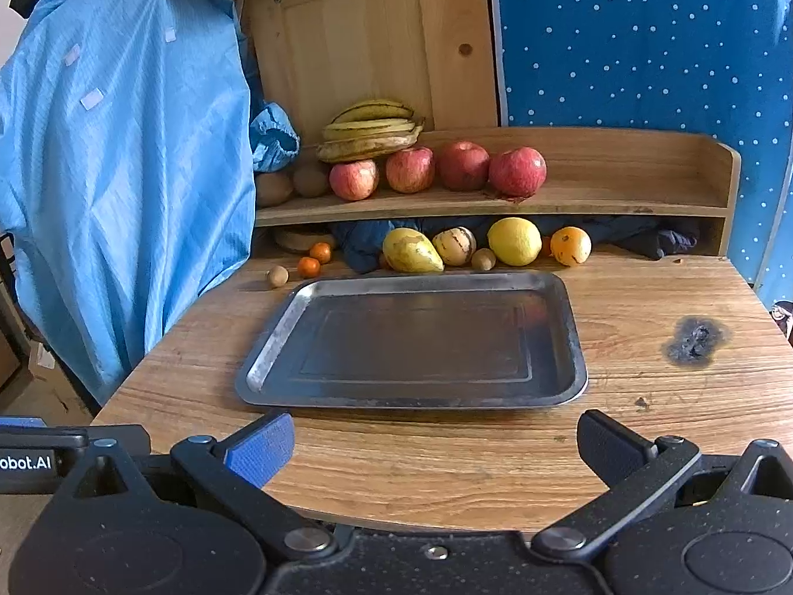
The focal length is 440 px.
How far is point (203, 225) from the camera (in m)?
0.517
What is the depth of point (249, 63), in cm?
56.3
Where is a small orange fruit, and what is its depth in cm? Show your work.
Position in the image: (571, 244)
Edge pixels: (570, 226), (570, 266)
Size in the image = 266 - 226 = 40 px
Actual size ≈ 4.5 cm
Distance from the camera = focal length · actual size / size in the image = 440 · 4.5 / 40 = 49.5 cm
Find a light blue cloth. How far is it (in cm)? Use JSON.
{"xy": [117, 147], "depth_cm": 40.0}
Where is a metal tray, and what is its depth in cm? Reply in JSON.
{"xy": [451, 339], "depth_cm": 40.9}
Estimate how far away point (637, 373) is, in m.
0.343
